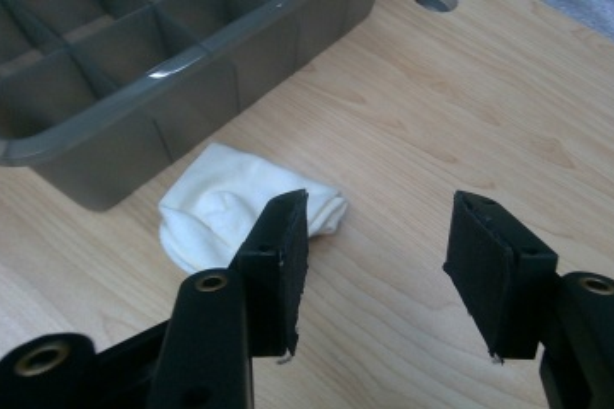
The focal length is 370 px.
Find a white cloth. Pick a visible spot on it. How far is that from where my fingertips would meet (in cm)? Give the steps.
Where the fingertips would meet: at (371, 225), depth ≈ 11.2 cm
White cloth: at (224, 208), depth ≈ 20.7 cm
Ahead = object depth − fingertip depth = 20.7 − 11.2 = 9.5 cm
Right of the fingertips ≈ -7.5 cm
Down from the fingertips ≈ -0.4 cm
Straight-line distance = √(ahead² + right² + down²) = √(9.5² + (-7.5)² + (-0.4)²) = 12.1 cm
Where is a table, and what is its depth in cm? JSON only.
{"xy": [512, 111], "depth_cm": 31.2}
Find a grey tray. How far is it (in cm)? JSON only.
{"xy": [110, 128], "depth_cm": 17.5}
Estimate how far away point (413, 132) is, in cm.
28.6
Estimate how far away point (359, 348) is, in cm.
20.9
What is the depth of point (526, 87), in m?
0.328
